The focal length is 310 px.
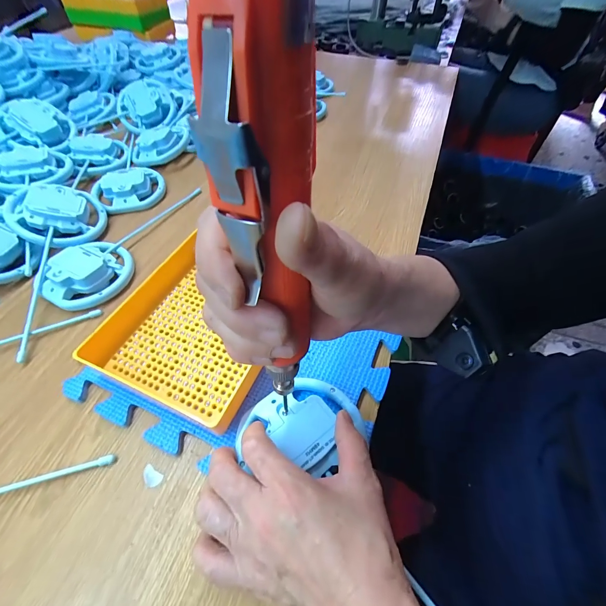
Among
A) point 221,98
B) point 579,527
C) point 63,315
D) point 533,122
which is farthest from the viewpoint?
point 533,122

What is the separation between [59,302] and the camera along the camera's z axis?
13.61 inches

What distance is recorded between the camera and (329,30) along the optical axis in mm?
1043

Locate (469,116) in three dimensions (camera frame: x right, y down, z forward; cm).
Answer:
(61.5, -68.8, 116.0)

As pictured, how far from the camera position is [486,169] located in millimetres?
1247

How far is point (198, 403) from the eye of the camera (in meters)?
0.270

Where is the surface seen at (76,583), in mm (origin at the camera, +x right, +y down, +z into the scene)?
(-156, 193, 217)

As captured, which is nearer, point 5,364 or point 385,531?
point 385,531

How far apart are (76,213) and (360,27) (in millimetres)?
1183

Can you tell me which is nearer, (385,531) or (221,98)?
(221,98)

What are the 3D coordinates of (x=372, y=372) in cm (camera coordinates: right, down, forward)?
(6.6, 6.6, 29.8)

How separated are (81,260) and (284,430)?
30.9 centimetres

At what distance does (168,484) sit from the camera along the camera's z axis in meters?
0.252

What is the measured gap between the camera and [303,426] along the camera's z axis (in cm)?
24.2

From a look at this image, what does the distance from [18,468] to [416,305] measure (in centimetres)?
34.2

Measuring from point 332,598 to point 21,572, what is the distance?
22.5 centimetres

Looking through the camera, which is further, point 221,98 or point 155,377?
point 155,377

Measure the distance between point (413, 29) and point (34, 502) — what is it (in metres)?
1.367

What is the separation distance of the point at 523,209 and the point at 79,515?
5.122 ft

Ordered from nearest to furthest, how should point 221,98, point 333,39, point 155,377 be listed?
point 221,98 < point 155,377 < point 333,39

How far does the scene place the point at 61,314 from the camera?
1.153 feet

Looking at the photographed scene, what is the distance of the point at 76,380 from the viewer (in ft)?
0.971

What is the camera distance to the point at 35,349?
0.326 meters
